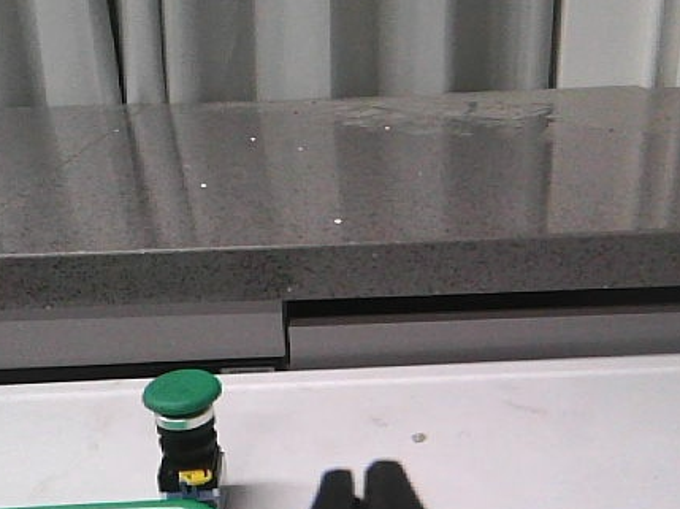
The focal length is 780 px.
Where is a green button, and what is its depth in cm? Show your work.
Pixel: (181, 392)
Edge pixels: (143, 393), (219, 393)
Apparent span = 219 - 143 = 76 px
Real span ≈ 3.7 cm
Depth = focal length · real span / apparent span = 780 · 3.7 / 76 = 38.0 cm
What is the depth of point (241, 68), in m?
1.12
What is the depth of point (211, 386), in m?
0.39
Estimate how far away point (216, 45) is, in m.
1.09
